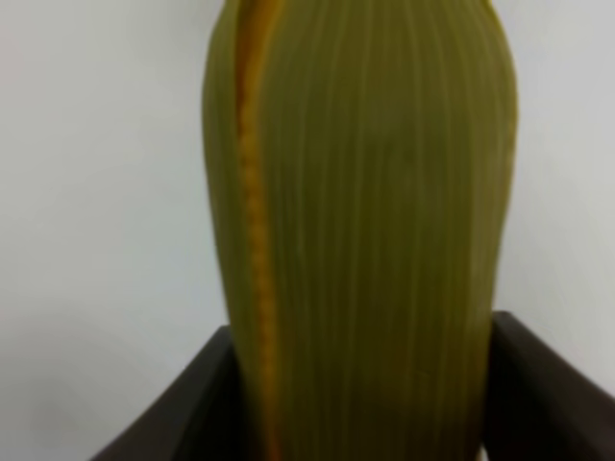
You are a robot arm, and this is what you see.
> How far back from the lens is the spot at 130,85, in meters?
It's about 0.309 m away.
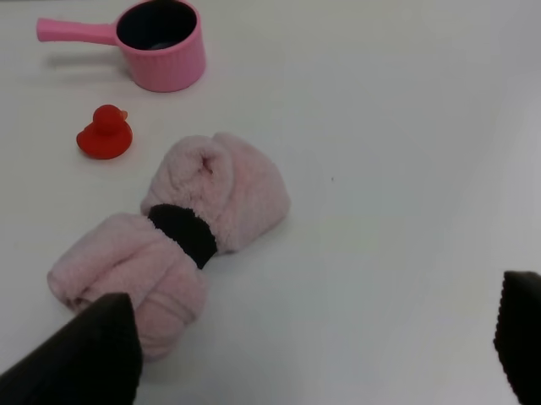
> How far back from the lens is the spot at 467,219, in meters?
It's about 0.427 m away.
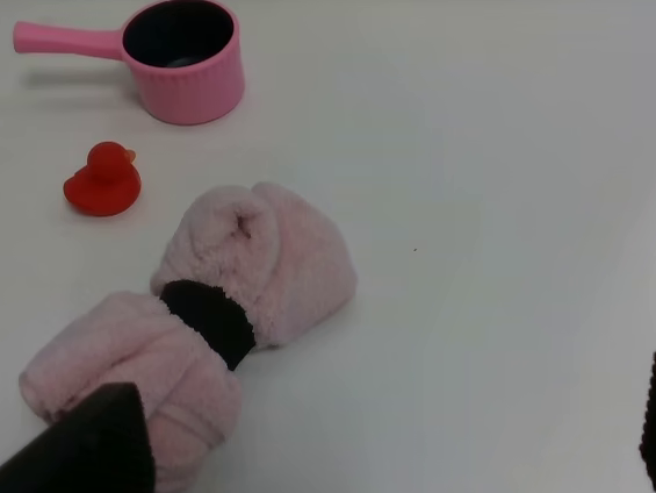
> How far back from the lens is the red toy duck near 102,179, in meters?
It's about 0.469 m away.
